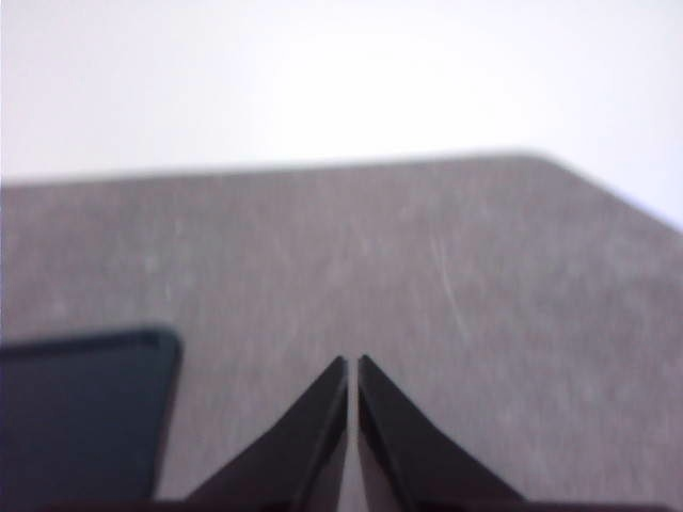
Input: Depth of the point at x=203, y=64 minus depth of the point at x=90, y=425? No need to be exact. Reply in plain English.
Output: 33 centimetres farther.
